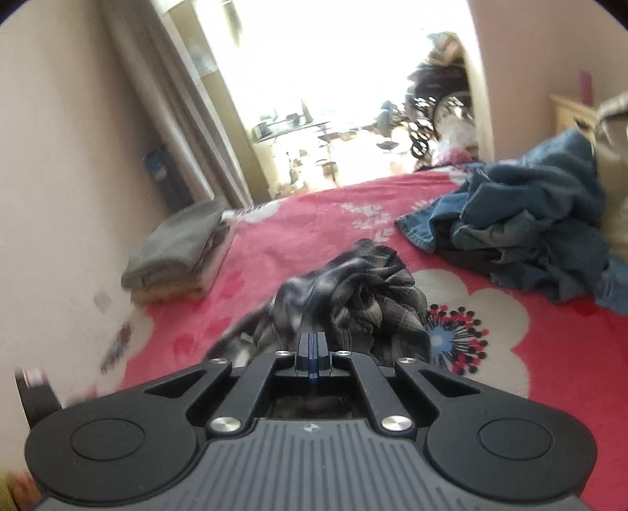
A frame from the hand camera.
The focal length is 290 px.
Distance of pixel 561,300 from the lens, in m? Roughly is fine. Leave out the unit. 0.27
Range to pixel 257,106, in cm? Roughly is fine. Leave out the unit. 184
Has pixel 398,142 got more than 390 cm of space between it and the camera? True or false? false
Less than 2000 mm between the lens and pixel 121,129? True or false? true
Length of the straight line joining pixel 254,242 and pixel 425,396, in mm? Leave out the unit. 564
